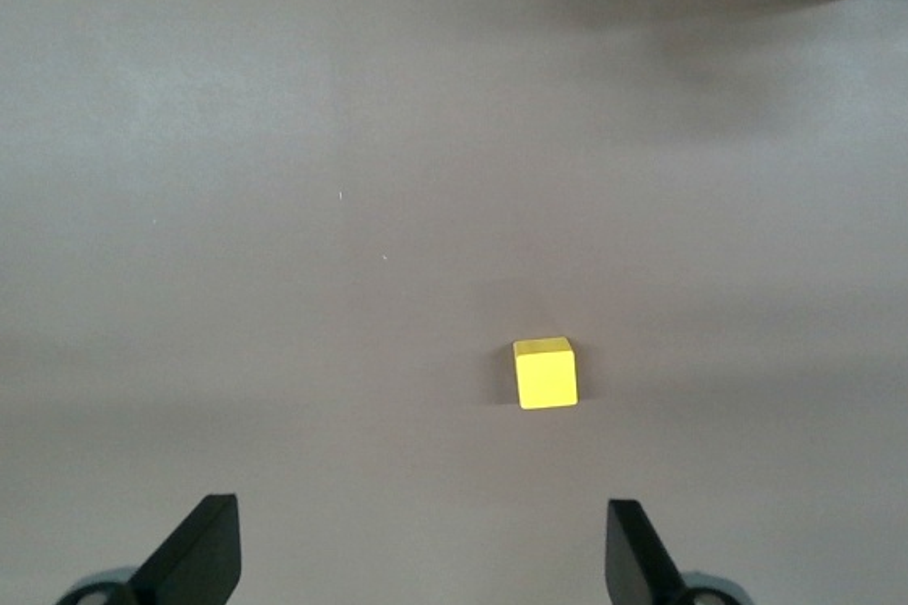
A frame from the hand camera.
How far do the fingertips need to slide left or right to match up with the yellow block?
Answer: 0.081 metres to the right
What's the approach-axis offset to the yellow block from the fingertips?
Answer: about 0.370 metres
